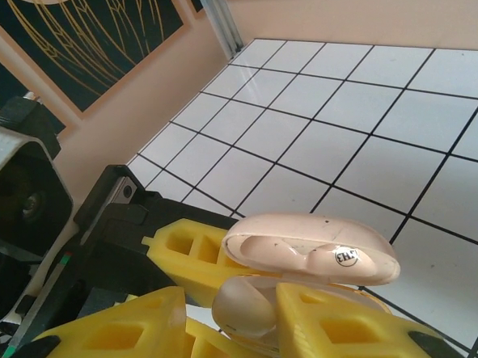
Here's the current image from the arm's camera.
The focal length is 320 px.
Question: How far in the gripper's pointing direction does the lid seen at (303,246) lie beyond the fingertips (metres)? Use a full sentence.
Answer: Along the gripper's pointing direction, the lid seen at (303,246) lies ahead of the fingertips by 0.011 metres.

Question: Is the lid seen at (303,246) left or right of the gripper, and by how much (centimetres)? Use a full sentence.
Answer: The side offset from the fingertips to the lid seen at (303,246) works out to 2.2 centimetres to the right.

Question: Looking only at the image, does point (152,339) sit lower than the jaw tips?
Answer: Yes.

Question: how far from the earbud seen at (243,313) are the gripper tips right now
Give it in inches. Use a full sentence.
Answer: Right now, the earbud seen at (243,313) is 0.2 inches from the gripper tips.

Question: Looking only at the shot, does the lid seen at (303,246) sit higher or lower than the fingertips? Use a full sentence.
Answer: The lid seen at (303,246) is higher in the shot.

